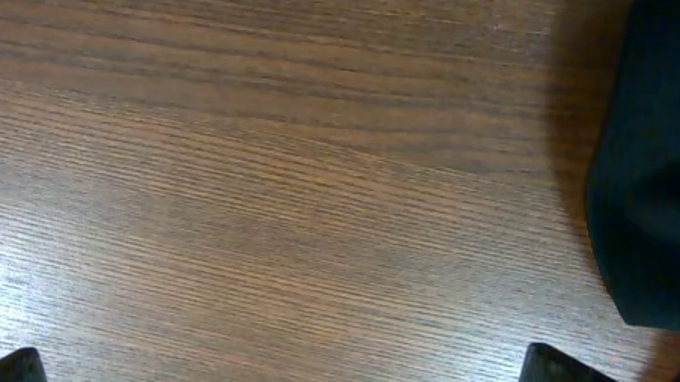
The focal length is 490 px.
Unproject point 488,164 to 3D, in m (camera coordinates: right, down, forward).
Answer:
(0.051, -0.009, 0.178)

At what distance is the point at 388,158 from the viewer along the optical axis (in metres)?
0.177

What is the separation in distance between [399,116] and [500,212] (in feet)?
0.167

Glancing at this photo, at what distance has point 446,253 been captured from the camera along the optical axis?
0.613 feet

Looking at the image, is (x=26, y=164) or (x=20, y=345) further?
(x=20, y=345)

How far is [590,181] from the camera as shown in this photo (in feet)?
0.574

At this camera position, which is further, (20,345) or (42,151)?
(20,345)

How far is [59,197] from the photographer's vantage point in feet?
0.590

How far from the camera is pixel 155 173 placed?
7.00 inches

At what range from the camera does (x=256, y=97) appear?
17.1cm

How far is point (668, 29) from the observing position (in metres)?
0.160

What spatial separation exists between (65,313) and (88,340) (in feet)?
0.049

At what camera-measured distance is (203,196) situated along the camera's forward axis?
0.591 ft

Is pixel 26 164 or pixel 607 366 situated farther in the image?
pixel 607 366

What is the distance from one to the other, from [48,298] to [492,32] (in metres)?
0.198

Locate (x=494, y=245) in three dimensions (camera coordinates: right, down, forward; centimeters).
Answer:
(5.6, 2.0, 18.6)

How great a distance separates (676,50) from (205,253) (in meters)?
0.170

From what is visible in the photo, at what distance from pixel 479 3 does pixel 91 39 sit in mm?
133

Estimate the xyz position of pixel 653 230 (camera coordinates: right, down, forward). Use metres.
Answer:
(0.105, 0.014, 0.176)

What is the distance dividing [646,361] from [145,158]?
20.6 centimetres

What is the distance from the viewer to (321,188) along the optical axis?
0.180m
